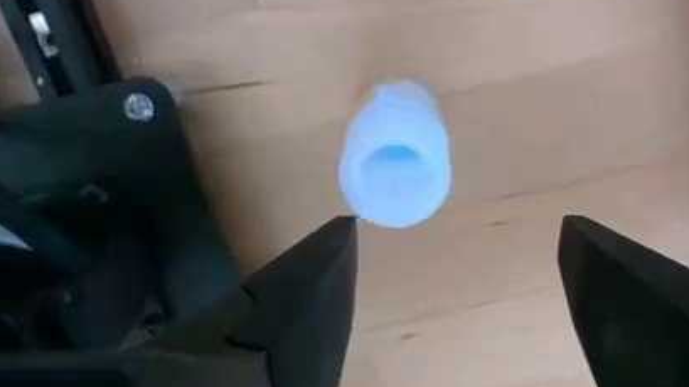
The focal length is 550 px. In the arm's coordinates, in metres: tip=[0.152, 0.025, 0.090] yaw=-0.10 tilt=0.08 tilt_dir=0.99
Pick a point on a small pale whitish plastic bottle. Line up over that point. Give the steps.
Small pale whitish plastic bottle: pixel (395, 172)
Going straight down, the gripper lands at: (437, 174)
Offset right in the image: about -0.011 m
Offset up in the image: about 0.001 m
Image right, in the arm's axes = (cos(yaw), sin(yaw)) = (cos(-0.10), sin(-0.10)) = (0.995, -0.100)
Image up, in the arm's axes = (-sin(yaw), cos(yaw)) = (0.100, 0.995)
Move = offset right * image right + offset up * image up = -0.011 * (0.995, -0.100) + 0.001 * (0.100, 0.995) = (-0.011, 0.002) m
New position = tip + move = (0.152, 0.025) + (-0.011, 0.002) = (0.141, 0.027) m
Length of the move = sqrt((-0.011)^2 + 0.002^2) = 0.011 m
Lined up already (within 0.02 m)? 0.011 < 0.02, so yes
